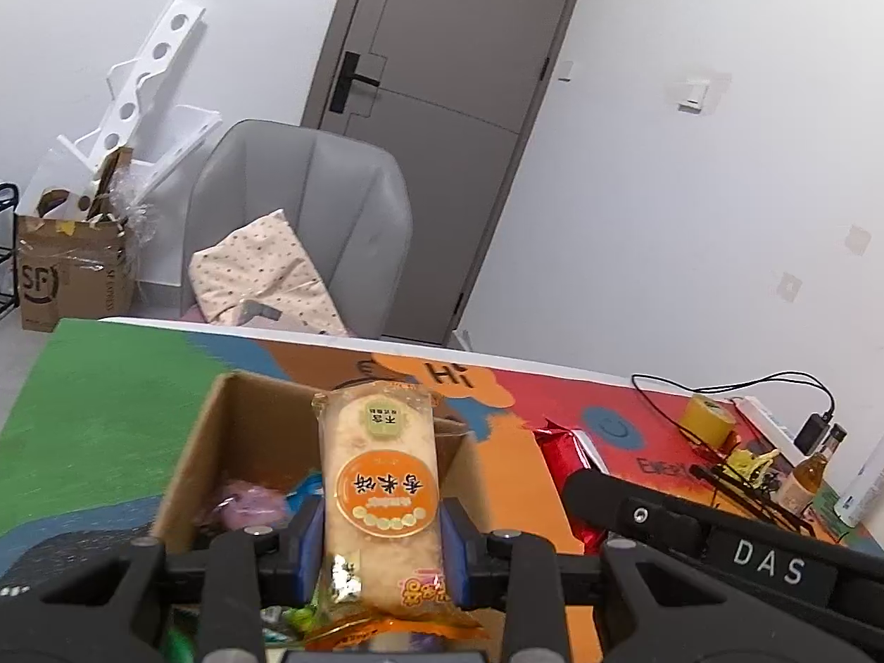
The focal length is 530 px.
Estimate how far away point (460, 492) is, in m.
0.297
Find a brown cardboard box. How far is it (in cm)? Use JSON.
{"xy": [81, 274], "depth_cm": 146.3}
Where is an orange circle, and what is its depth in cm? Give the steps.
Position in the image: (387, 493)
Edges: (336, 494), (438, 494)
Size in pixels = 438 - 336 = 102 px
Real size ≈ 2.9 cm
Distance = focal length · real size / size in pixels = 530 · 2.9 / 102 = 15.1 cm
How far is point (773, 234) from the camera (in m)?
0.872
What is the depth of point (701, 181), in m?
1.072
